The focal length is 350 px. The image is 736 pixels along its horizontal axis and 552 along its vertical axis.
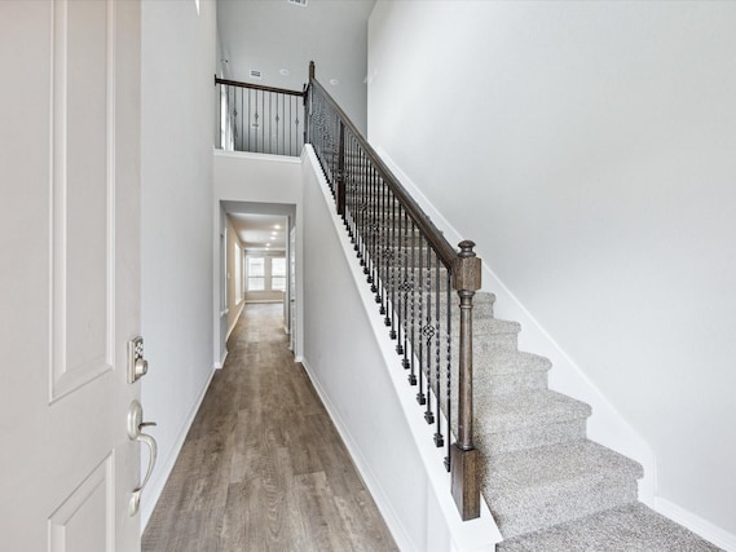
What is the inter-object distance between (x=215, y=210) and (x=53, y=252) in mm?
3790

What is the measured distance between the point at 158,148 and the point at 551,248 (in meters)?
2.35

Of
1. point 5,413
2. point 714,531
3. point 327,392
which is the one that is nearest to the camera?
point 5,413

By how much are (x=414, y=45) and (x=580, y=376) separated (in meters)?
3.60

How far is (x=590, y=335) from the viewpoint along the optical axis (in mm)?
1958

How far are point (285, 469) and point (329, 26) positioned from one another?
562 cm

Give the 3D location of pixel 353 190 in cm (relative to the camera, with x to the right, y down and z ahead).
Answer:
(-12, -68, 276)

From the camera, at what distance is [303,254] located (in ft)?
14.4

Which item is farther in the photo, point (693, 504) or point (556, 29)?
point (556, 29)

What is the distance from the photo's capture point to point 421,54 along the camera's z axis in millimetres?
3672

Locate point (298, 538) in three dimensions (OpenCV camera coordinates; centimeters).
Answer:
(-33, 121, 159)

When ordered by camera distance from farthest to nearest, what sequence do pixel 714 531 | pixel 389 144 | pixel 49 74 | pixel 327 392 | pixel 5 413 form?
1. pixel 389 144
2. pixel 327 392
3. pixel 714 531
4. pixel 49 74
5. pixel 5 413

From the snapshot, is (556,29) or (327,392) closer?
(556,29)

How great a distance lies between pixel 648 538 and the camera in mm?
1454

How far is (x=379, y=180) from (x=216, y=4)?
400 centimetres

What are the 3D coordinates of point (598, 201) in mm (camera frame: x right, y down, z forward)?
(1216, -398, 1920)

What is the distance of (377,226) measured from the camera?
2201 millimetres

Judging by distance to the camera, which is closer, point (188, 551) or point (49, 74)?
point (49, 74)

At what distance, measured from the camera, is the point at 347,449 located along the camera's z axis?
2.39 m

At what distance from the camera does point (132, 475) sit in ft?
2.52

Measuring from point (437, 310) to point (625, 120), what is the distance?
1.35 metres

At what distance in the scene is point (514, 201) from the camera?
247cm

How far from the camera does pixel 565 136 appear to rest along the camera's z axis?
211cm
